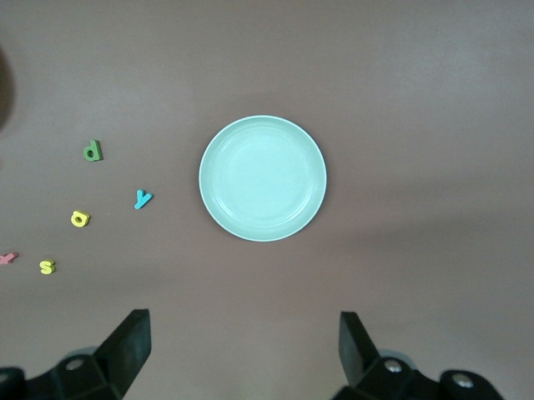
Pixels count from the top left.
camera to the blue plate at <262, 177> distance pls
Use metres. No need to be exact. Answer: 0.52
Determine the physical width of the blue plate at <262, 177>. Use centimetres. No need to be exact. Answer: 20
